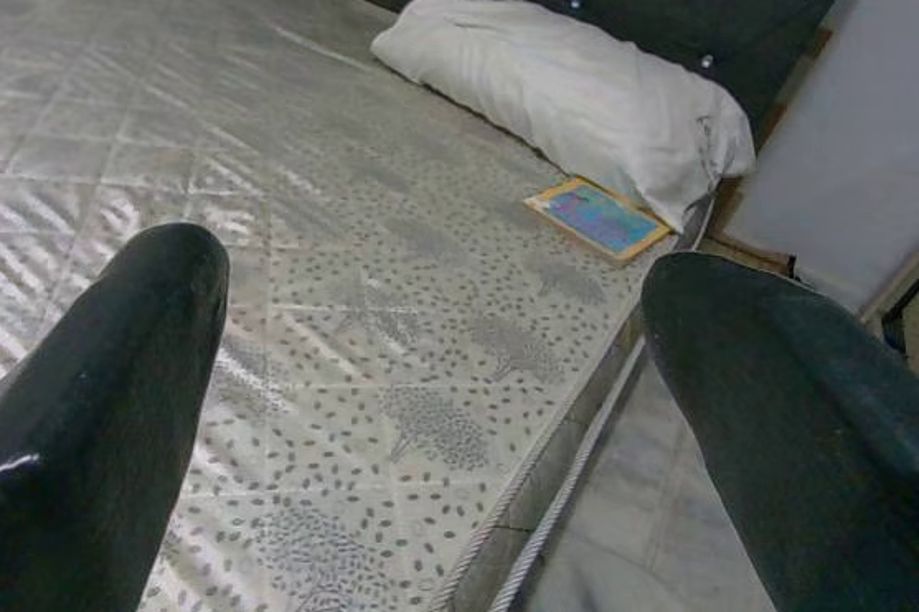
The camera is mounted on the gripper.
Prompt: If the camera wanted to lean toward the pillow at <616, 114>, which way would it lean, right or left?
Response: right

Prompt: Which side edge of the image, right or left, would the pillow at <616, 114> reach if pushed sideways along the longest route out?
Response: left

